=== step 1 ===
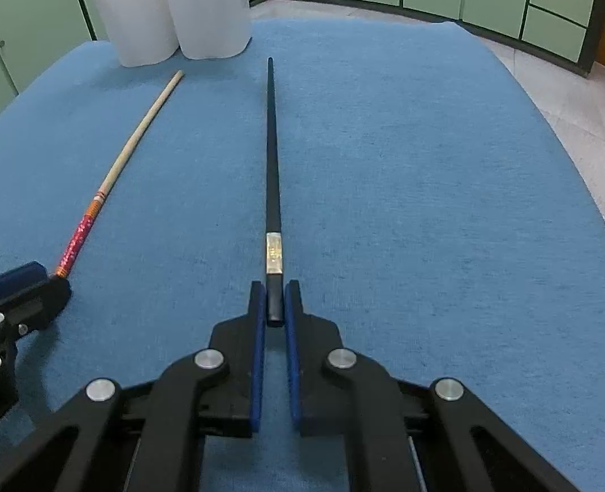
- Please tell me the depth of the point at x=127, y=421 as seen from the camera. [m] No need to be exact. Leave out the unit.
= 0.06
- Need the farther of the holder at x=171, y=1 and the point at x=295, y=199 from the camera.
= holder at x=171, y=1
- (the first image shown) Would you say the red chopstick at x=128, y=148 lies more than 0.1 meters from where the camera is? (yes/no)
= yes
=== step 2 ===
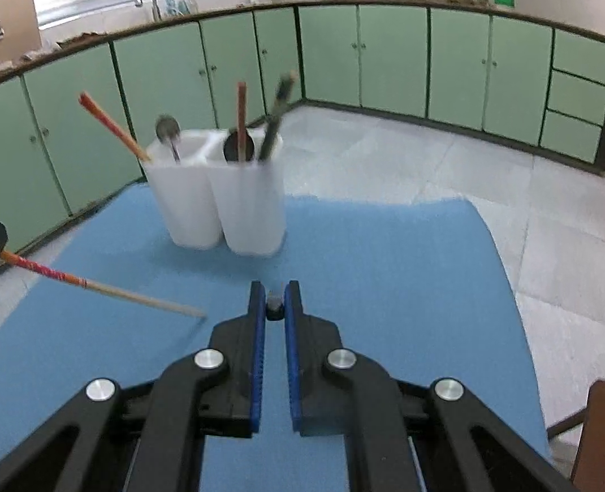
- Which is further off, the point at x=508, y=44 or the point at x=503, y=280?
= point at x=508, y=44
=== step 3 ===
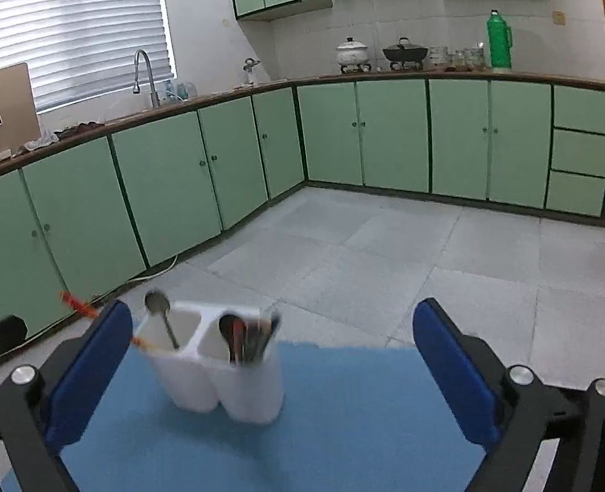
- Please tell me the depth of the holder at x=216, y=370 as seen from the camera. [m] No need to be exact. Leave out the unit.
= 0.31
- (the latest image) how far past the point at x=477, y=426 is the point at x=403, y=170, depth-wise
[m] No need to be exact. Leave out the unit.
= 1.98
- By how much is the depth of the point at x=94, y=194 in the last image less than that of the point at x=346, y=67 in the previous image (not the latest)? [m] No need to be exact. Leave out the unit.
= 0.77
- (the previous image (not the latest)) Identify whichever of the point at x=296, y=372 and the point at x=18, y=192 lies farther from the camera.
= point at x=18, y=192
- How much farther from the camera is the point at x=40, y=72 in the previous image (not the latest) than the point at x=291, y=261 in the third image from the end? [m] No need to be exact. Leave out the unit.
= 0.79
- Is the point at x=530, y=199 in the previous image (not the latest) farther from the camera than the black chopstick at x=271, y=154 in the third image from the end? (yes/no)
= yes
